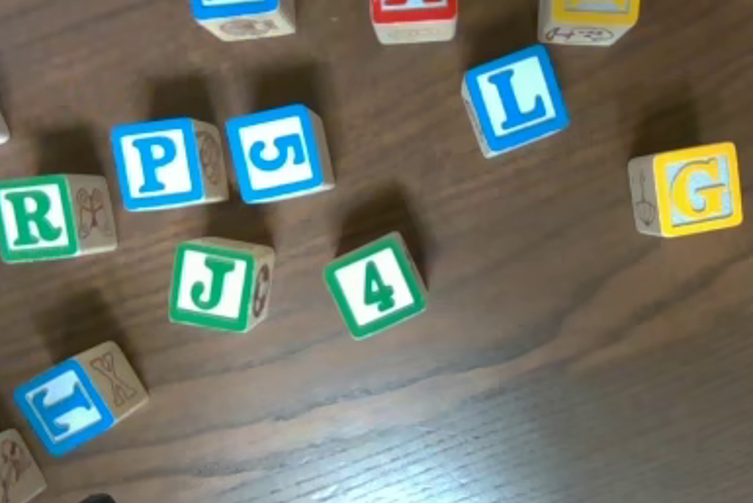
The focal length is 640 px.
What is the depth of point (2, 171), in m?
0.26
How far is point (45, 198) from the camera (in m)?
0.23
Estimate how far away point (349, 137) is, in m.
0.26
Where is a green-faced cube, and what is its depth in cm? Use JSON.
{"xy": [372, 280], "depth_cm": 23.3}
